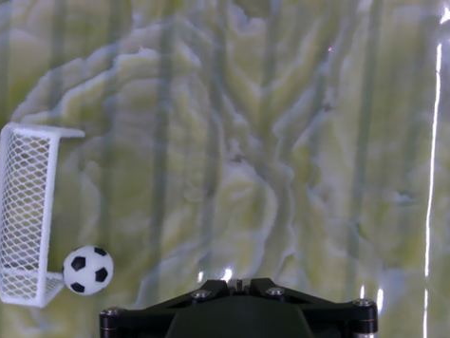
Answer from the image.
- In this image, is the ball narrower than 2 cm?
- No.
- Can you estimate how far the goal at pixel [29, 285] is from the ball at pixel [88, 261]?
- About 3.9 cm.
